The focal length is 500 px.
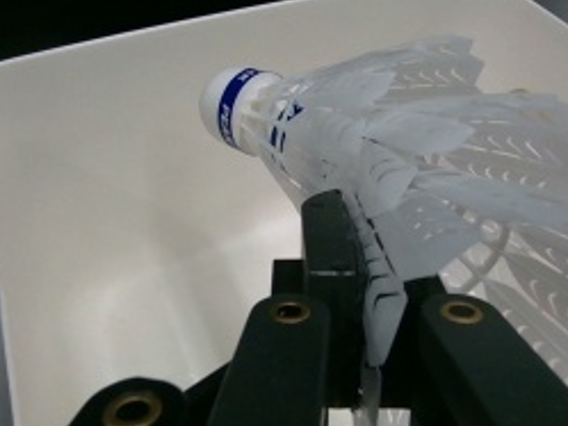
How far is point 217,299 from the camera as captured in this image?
0.28 m

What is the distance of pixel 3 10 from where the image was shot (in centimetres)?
87.1

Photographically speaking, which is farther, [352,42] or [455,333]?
[352,42]

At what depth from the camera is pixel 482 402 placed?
5.2 centimetres

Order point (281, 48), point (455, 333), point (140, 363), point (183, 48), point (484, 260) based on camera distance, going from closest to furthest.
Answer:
1. point (455, 333)
2. point (484, 260)
3. point (183, 48)
4. point (281, 48)
5. point (140, 363)

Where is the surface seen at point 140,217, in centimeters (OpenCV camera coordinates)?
(-7.6, 0.2, 26.6)

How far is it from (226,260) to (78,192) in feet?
0.32

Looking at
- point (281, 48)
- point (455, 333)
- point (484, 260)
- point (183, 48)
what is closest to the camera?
point (455, 333)

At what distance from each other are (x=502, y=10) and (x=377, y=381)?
0.22 meters

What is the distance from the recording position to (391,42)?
253 mm

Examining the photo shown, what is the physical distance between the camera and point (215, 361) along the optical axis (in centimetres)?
26.0

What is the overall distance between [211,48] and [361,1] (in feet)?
0.25

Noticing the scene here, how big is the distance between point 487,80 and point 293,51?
10.8cm

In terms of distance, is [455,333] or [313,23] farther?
[313,23]

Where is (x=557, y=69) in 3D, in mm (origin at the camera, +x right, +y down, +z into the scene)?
(127, -67, 222)

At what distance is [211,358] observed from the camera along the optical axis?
0.26m

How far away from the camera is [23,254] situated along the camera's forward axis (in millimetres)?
219

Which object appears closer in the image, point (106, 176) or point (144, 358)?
point (106, 176)

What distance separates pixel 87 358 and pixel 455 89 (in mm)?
217

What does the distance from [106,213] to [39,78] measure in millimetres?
80

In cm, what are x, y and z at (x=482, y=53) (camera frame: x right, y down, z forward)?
(10.4, -8.4, 25.4)

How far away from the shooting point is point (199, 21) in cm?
20.5

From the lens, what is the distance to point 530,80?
0.24 metres
